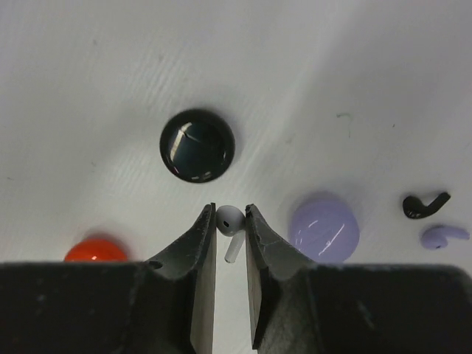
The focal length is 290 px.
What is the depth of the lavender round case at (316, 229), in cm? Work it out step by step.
Actual span ≈ 4.6 cm
Edge pixels: (289, 229), (358, 229)
Span in the image = 358 - 289 = 69 px
Depth = focal length * actual span / span in the image = 290 * 4.6 / 69 = 19.3 cm
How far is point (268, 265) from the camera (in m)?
0.07
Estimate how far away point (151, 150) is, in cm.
20.1
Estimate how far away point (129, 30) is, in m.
0.18
